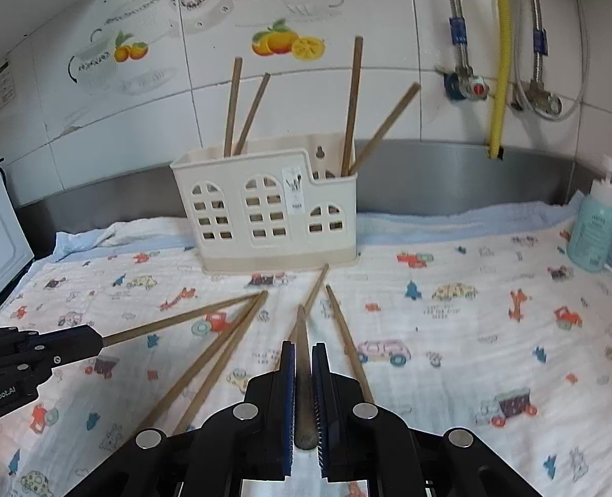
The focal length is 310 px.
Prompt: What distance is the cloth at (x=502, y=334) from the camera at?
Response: 9.6 inches

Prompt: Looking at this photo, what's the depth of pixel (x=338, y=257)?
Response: 14.1 inches

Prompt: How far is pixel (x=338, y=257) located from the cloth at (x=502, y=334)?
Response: 7.9 inches

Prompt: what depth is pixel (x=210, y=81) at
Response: 15.5 inches

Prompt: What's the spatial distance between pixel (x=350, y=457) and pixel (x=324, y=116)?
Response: 17.0 inches

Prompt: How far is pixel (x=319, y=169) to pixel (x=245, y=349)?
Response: 8.5 inches

